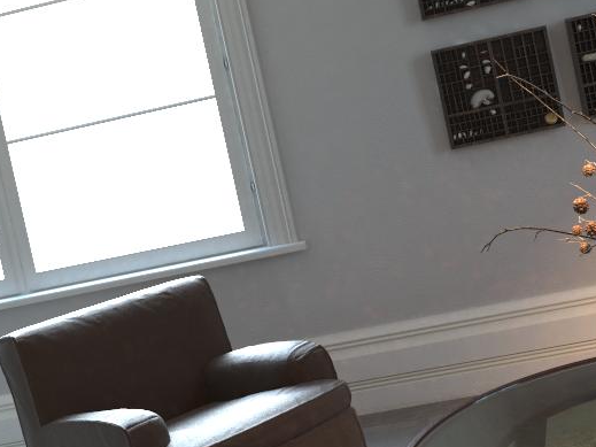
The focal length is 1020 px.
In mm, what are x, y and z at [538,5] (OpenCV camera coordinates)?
(980, -891, 4133)

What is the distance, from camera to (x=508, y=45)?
4.14m

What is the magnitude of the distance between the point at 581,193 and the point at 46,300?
2.33m

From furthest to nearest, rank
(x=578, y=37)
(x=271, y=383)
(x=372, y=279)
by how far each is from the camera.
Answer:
(x=372, y=279) → (x=578, y=37) → (x=271, y=383)

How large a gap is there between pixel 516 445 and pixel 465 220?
2108 mm

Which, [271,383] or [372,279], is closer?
[271,383]

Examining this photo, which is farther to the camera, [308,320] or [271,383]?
[308,320]

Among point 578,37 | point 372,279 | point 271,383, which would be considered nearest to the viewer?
point 271,383

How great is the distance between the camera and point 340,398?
320cm

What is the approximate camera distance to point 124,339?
3.48 m

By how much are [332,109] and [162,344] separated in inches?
51.3

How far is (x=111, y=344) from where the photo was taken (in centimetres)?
345

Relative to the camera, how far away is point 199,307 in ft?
12.1

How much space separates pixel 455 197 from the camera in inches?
168

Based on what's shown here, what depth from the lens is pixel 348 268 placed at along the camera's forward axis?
4358mm

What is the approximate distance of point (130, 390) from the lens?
3.45 metres

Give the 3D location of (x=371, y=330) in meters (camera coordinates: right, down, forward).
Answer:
(0.31, 0.45, 4.37)

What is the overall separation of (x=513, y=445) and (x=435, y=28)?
7.67 feet

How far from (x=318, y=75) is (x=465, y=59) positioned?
62cm

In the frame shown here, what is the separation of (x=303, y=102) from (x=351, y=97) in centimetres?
21

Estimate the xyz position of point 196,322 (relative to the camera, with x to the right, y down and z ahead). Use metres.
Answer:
(-0.36, 0.35, 3.68)

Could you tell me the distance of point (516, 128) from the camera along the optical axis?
13.8ft

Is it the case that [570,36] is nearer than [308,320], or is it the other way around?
[570,36]
